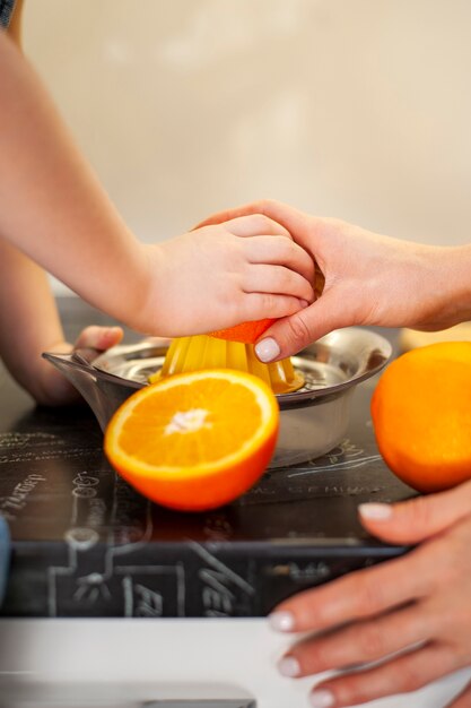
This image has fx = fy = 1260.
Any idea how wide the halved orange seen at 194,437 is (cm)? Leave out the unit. 7.4
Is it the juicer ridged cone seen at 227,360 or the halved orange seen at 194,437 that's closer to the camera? halved orange
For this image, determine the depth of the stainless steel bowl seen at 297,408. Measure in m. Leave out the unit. 0.587
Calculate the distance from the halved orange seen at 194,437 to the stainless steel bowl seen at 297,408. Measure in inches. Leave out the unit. 3.0
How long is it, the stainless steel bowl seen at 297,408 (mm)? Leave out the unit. 158
